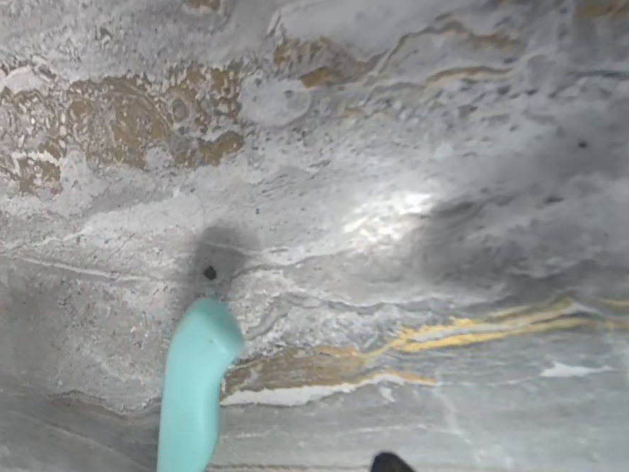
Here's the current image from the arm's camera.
Taking the spot at pixel column 176, row 53 as the reference, the spot at pixel column 357, row 471 is farther away by 5.6 centimeters.
The scene depth at the spot at pixel column 418, row 146 is 11.5 centimeters.
The Euclidean distance from the spot at pixel column 211, row 33 to the spot at pixel column 578, row 32 measures 6.9 centimeters.
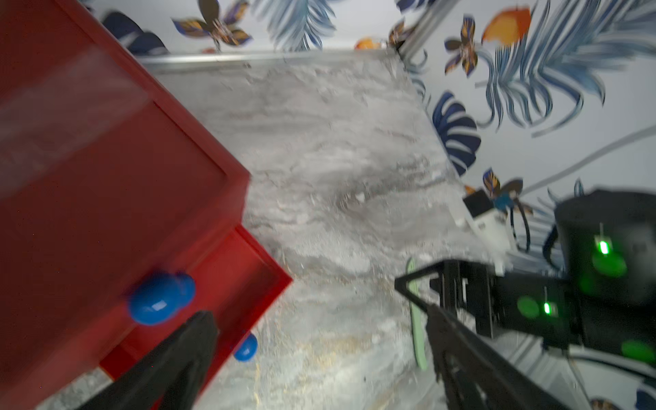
Taking the spot at pixel column 288, row 157 as the reference, the spot at pixel column 501, row 165 is farther away by 12.5 centimeters.
The scene depth at the spot at pixel column 63, row 178 is 12.9 centimeters.
The Euclidean distance from the spot at pixel column 162, row 319 to the spot at pixel column 63, row 178 measures 9.6 centimeters.
